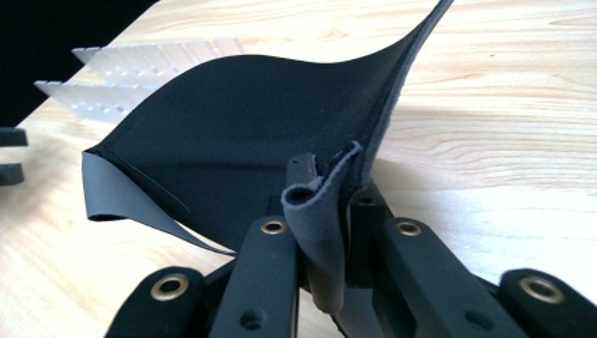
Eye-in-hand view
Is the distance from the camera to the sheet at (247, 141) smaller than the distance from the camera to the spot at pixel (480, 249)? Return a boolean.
False
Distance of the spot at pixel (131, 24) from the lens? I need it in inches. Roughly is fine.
Approximately 24 in
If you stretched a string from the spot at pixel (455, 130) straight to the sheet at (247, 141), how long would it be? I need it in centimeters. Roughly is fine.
Approximately 14 cm
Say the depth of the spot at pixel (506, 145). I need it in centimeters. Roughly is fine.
Approximately 19 cm
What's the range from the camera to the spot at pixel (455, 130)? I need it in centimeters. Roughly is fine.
Approximately 21 cm
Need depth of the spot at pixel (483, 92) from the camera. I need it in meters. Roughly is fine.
Approximately 0.22 m
